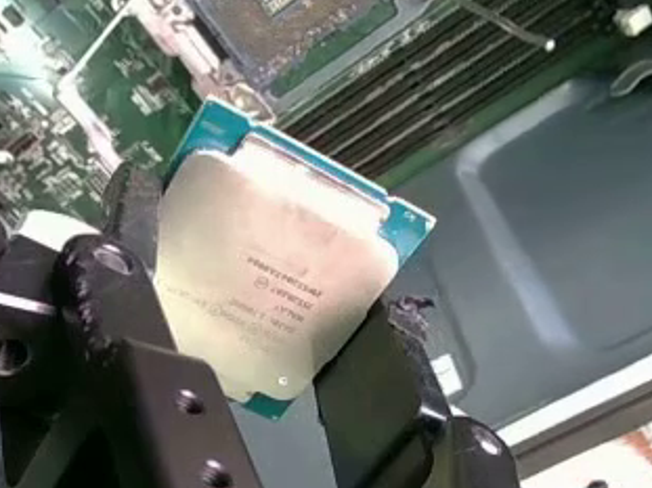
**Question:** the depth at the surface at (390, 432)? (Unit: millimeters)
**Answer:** Around 132 mm

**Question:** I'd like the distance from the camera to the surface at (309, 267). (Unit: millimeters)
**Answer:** Around 145 mm

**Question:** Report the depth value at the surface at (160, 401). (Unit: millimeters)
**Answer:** Around 81 mm

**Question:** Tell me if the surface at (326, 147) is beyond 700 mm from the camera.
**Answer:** No

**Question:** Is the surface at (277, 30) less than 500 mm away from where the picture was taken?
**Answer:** Yes

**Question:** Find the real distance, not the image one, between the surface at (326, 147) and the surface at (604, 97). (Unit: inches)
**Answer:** Around 3.9 in

